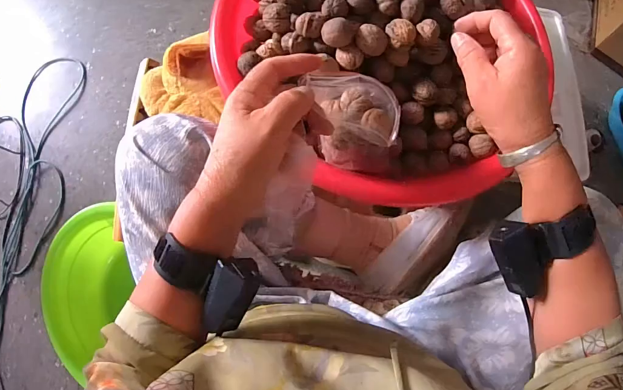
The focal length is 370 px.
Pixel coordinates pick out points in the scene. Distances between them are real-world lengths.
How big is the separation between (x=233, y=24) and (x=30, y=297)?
1.200m

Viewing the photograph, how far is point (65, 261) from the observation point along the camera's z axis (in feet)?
2.548

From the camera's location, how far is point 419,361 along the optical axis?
323mm

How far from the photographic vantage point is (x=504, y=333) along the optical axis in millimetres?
342

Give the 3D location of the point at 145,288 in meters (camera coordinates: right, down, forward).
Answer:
(-0.146, 0.082, 0.298)

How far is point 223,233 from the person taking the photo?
0.300 m

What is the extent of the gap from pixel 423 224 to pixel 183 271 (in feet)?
1.289

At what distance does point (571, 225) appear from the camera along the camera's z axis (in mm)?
251

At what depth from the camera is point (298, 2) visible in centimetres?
43.1

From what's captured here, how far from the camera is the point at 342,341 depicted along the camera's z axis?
337 millimetres

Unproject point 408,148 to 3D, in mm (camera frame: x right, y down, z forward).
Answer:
(128, -61, 480)

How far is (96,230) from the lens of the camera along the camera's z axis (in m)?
0.812

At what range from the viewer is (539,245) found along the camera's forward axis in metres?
0.267

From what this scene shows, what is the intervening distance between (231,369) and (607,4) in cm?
146.6

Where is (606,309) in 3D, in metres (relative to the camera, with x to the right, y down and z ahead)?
(0.259, 0.109, 0.246)

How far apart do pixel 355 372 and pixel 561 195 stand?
0.221 m
